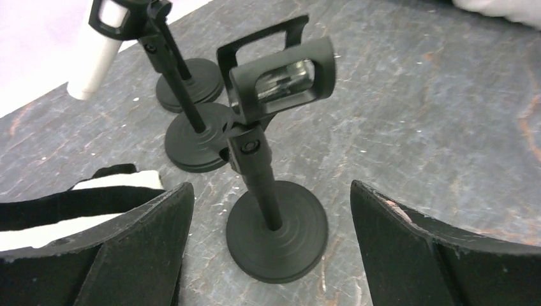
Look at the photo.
For the spot at pixel (187, 162) and the spot at pixel (57, 94), whose distance to the camera is larger? Tell me briefly.

The spot at pixel (57, 94), I'd say.

what is distance of the spot at pixel (226, 25) to the camera
Roughly is fine. Tell me briefly.

Approximately 54 cm.

Is the spot at pixel (242, 27) set back farther from the camera than the spot at pixel (148, 223)?

yep

How far is the spot at pixel (517, 70) from the spot at pixel (242, 27)? Roughly is fine. Tell me briefly.

The distance is about 45 cm.

nearer the camera? the spot at pixel (441, 280) or the spot at pixel (517, 70)
Tell me briefly.

the spot at pixel (441, 280)

